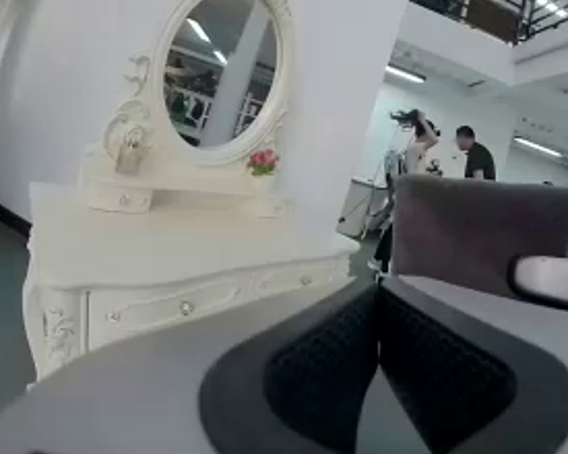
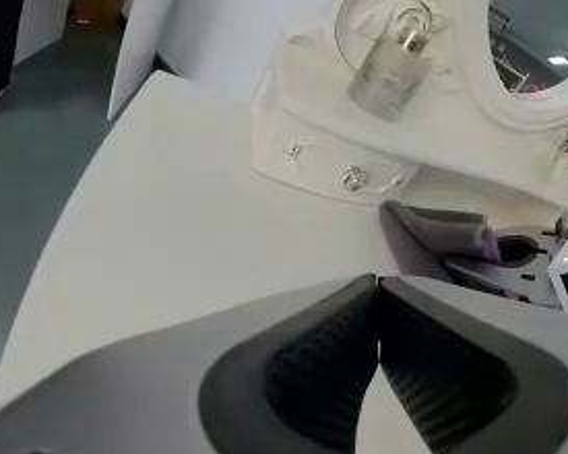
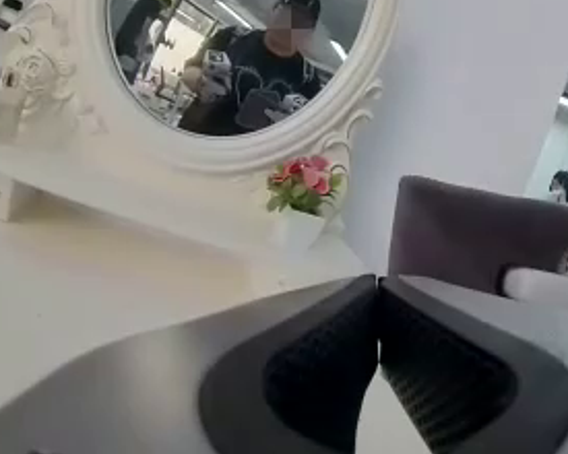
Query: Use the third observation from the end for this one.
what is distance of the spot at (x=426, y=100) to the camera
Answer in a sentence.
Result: In camera coordinates, the spot at (x=426, y=100) has a depth of 3.784 metres.
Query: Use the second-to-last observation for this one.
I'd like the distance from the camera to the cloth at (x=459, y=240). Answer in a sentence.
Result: The distance between the lens and the cloth at (x=459, y=240) is 0.262 metres.
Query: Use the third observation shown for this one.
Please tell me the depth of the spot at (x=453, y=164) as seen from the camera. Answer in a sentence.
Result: Relative to the camera, the spot at (x=453, y=164) sits at a depth of 0.646 metres.
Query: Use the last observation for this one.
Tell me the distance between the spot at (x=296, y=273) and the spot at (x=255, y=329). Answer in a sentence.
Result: The spot at (x=255, y=329) lies at a distance from the spot at (x=296, y=273) of about 0.454 metres.
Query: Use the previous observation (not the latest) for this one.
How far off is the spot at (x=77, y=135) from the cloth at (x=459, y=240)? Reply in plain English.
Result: Straight-line distance, the cloth at (x=459, y=240) to the spot at (x=77, y=135): 1.509 metres.
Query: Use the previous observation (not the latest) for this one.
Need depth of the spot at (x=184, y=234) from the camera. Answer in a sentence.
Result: The camera sees the spot at (x=184, y=234) at a depth of 0.237 metres.
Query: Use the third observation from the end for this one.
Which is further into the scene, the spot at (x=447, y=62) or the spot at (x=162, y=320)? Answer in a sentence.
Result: Measured from the camera, the farther of the spot at (x=447, y=62) and the spot at (x=162, y=320) is the spot at (x=447, y=62).
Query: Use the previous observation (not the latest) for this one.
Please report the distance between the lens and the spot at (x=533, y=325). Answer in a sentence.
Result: The distance between the camera and the spot at (x=533, y=325) comes out to 0.067 metres.
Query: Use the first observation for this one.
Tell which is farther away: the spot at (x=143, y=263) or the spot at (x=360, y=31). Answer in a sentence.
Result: Measured from the camera, the farther of the spot at (x=143, y=263) and the spot at (x=360, y=31) is the spot at (x=360, y=31).
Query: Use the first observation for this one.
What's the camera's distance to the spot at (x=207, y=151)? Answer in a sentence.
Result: The spot at (x=207, y=151) appears at a camera distance of 1.080 metres.
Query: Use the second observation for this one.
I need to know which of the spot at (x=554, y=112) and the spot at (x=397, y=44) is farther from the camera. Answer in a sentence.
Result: When the spot at (x=554, y=112) and the spot at (x=397, y=44) are compared by camera distance, the farther is the spot at (x=554, y=112).
